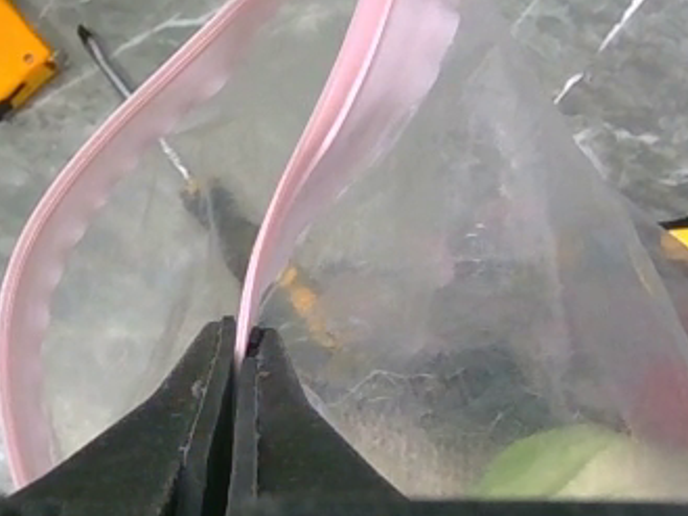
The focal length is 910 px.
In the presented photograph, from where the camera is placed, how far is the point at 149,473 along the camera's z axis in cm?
8.4

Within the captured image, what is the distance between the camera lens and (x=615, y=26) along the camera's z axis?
41.1 centimetres

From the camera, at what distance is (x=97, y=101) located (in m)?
0.418

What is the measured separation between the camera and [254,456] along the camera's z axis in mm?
89

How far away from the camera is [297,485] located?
8.2 cm

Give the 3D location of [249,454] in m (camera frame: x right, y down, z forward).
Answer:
(-0.010, 0.019, 0.090)

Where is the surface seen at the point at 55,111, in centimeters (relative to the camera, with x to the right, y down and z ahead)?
(-13.7, -6.9, 41.8)

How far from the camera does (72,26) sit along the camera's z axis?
1.384 feet

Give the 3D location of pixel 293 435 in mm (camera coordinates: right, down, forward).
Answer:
(-5, 18, 95)

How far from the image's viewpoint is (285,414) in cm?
10.2

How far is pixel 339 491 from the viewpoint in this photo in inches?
3.17

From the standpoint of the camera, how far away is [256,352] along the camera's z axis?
5.02 inches
